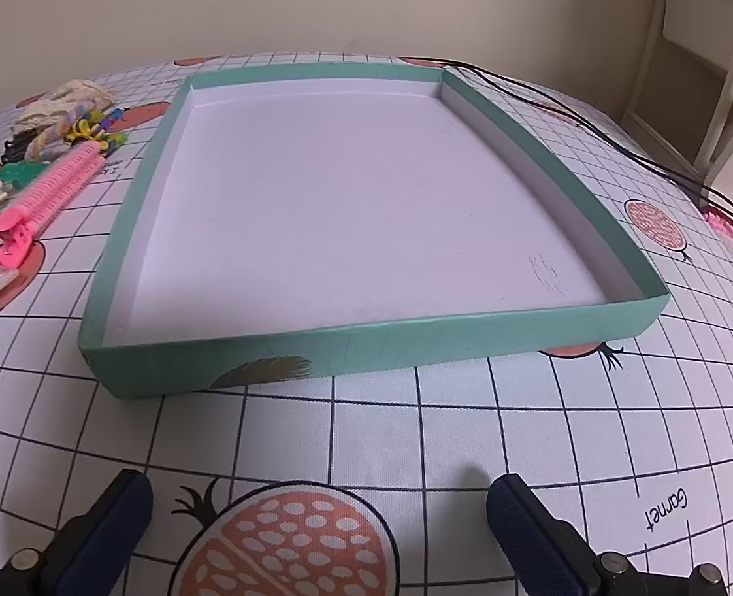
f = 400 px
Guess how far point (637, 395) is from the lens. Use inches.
5.6 in
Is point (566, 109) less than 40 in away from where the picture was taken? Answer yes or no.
Yes
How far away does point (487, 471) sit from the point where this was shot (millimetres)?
115 mm
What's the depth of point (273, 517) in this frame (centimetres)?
9.9 cm
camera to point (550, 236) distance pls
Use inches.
8.1 in
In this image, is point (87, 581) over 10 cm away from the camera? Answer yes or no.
No
